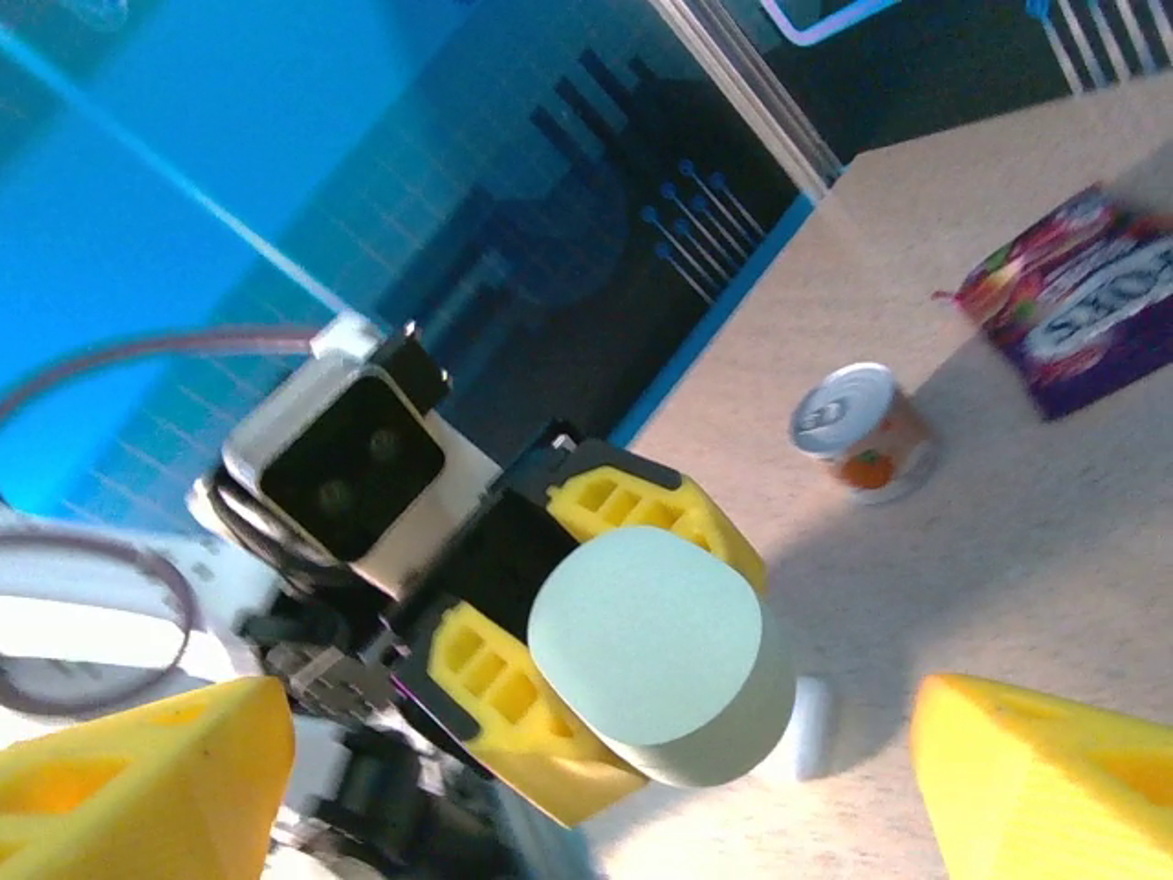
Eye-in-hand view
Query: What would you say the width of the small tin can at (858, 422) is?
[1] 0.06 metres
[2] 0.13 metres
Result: [1] 0.06 metres
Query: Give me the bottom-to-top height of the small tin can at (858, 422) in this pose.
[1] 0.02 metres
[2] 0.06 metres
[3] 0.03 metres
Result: [2] 0.06 metres
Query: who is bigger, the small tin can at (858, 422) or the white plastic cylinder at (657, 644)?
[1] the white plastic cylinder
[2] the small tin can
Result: [2] the small tin can
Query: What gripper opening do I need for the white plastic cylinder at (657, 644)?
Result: 0.04 metres
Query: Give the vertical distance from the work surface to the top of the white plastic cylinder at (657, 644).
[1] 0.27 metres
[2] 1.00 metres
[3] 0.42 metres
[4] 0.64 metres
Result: [1] 0.27 metres
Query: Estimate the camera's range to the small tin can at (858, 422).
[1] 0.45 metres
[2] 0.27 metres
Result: [1] 0.45 metres
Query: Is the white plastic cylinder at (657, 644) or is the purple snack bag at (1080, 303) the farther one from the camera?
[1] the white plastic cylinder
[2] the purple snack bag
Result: [2] the purple snack bag
